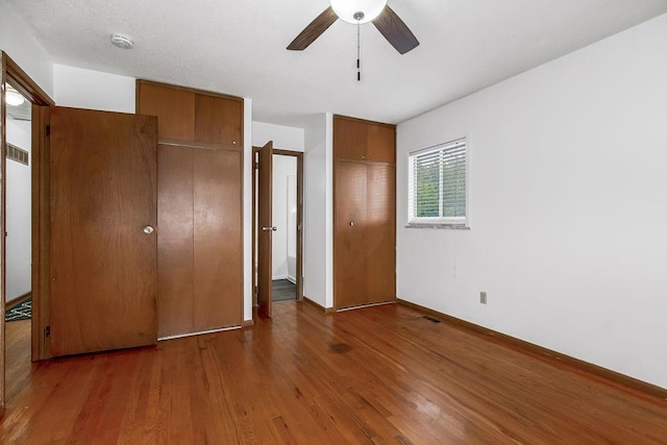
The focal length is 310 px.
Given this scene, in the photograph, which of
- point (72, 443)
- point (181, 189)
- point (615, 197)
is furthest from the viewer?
point (181, 189)

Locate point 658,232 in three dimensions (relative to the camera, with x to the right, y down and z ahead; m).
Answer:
(2.19, 0.07, 2.11)

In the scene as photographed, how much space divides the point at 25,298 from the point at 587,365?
6.42m

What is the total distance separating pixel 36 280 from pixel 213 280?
138cm

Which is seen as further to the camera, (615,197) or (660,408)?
(615,197)

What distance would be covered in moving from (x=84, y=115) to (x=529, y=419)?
155 inches

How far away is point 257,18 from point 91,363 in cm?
293

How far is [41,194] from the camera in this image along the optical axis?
258 centimetres

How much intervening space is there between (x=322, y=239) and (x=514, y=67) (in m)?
2.70

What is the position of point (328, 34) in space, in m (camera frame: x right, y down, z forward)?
(-0.03, -1.36, 2.26)

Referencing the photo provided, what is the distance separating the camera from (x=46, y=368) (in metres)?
2.44

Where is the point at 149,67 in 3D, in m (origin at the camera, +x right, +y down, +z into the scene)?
(-1.63, -1.37, 2.77)

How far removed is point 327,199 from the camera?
13.1 feet

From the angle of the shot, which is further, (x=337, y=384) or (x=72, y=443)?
(x=337, y=384)

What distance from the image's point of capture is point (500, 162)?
3.11m

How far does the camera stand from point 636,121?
221cm

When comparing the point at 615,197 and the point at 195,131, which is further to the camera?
the point at 195,131

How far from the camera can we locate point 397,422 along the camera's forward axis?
5.86 ft

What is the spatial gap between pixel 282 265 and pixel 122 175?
359 cm

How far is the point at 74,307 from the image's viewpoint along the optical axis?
2.62m

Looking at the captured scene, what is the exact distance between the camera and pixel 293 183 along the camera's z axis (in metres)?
5.85

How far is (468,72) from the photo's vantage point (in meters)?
2.87

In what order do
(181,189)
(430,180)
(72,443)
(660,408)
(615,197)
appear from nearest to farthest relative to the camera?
1. (72,443)
2. (660,408)
3. (615,197)
4. (181,189)
5. (430,180)
